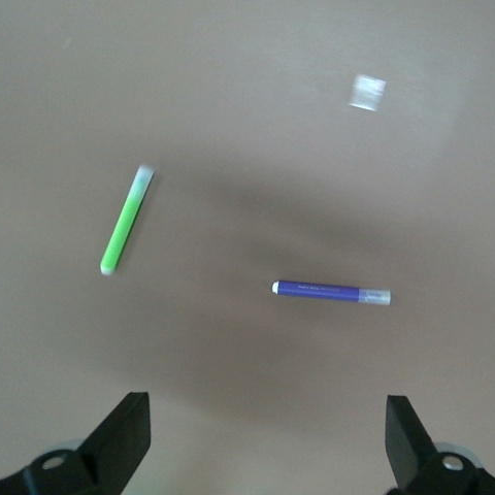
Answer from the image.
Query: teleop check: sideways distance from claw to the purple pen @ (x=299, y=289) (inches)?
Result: 0.6 to the right
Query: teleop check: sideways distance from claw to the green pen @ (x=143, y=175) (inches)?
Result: 6.1 to the left
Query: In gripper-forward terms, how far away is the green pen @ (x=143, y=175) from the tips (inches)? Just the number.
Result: 11.2
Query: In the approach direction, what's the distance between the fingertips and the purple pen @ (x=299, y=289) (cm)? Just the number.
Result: 29.3
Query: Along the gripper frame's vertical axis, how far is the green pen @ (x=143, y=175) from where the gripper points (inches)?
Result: 4.8 up
